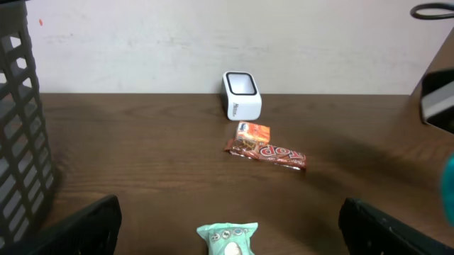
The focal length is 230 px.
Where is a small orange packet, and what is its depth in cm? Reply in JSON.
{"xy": [254, 132], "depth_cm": 52.1}
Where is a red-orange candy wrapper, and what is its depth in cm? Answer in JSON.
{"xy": [242, 147], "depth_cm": 48.5}
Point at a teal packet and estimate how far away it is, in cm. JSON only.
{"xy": [225, 236], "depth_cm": 30.2}
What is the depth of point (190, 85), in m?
0.663
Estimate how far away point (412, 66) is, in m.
0.843
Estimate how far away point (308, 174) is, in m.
0.464
